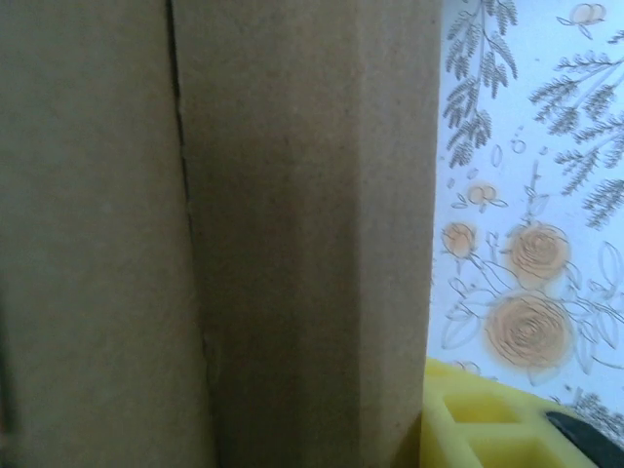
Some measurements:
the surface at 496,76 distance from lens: 202 mm.
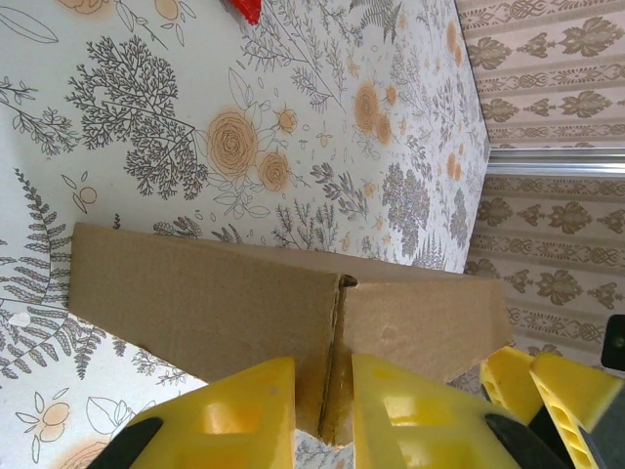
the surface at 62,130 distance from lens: 159 mm.
